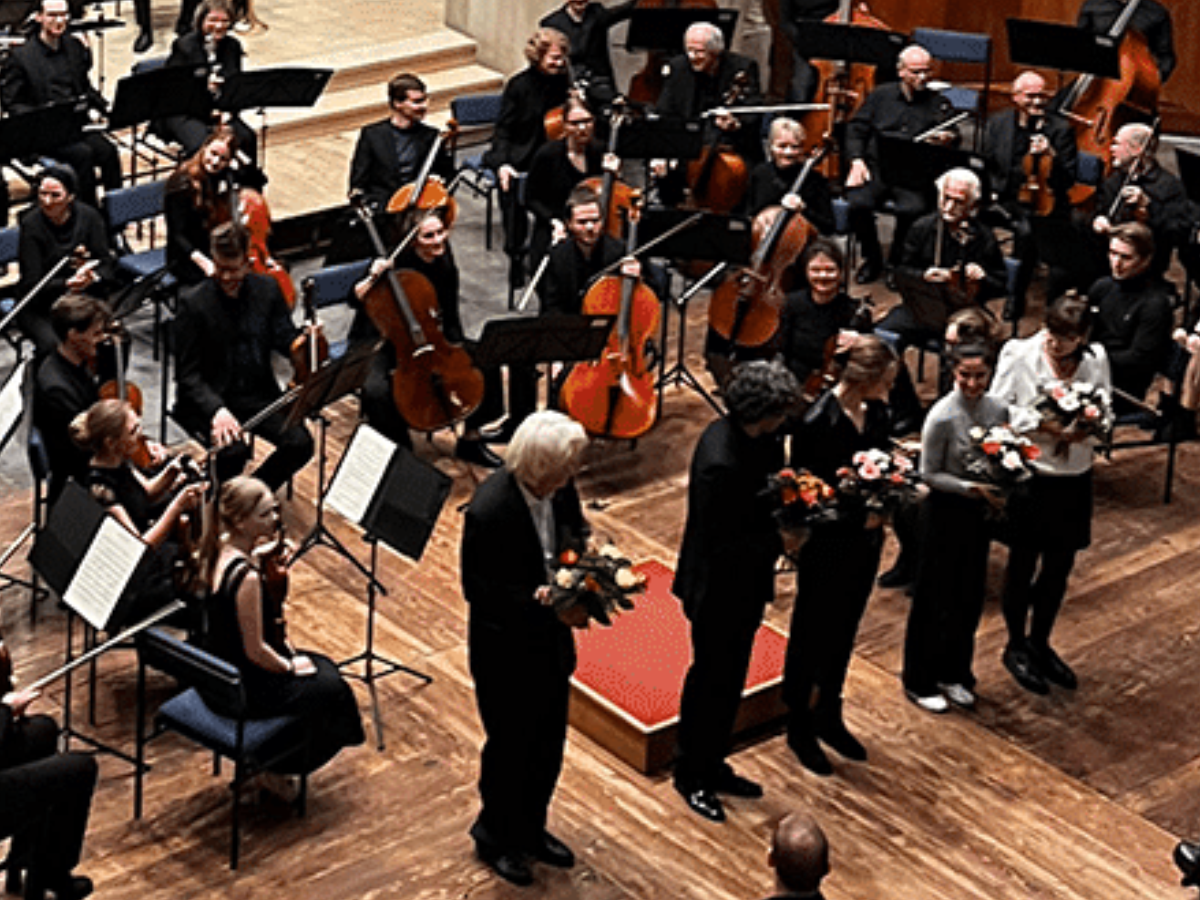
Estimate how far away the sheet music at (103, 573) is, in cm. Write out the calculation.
Edges: (128, 527), (82, 618)
Real size ≈ 31.9 cm
Apparent size = √((128 − 82)² + (618 − 527)²) = 102 px
Focal length ≈ 2830 px
Depth = focal length × real size ÷ apparent size = 2830 × 31.9 ÷ 102 = 885.1 cm
